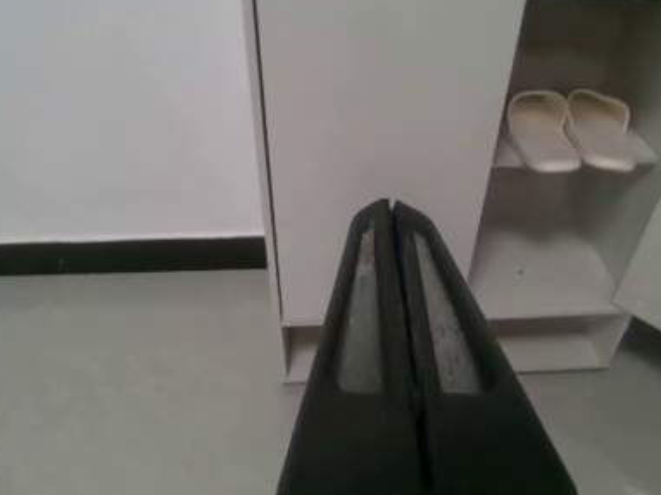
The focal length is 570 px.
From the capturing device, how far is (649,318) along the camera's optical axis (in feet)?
2.79

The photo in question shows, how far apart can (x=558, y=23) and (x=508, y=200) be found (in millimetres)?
334

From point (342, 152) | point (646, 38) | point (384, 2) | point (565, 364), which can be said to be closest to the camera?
point (384, 2)

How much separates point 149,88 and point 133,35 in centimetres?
8.8

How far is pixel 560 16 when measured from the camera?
0.90 metres

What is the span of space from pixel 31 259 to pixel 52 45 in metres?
0.46

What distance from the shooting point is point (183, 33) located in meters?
0.88

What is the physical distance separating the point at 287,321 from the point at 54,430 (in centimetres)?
43.6

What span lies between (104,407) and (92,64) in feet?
1.85

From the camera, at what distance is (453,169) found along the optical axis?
0.70 meters

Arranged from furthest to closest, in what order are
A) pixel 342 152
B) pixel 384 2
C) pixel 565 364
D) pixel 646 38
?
pixel 565 364 > pixel 646 38 > pixel 342 152 > pixel 384 2

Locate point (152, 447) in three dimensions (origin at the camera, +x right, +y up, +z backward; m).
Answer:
(-0.283, -0.319, -0.905)

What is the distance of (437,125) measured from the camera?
2.156 feet

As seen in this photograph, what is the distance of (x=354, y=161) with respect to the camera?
680 mm

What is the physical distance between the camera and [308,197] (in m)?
0.71

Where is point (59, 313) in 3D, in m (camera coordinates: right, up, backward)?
(-0.523, -0.127, -1.102)

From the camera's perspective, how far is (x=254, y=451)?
2.958 ft

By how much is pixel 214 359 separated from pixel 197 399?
8.2 cm

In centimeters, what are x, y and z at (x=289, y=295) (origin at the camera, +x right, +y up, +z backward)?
(-5.9, -7.0, -81.9)

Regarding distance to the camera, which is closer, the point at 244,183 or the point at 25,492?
the point at 25,492

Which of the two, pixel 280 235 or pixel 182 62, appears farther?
pixel 182 62

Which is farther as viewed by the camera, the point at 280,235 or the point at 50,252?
the point at 50,252

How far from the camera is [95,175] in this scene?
1037mm
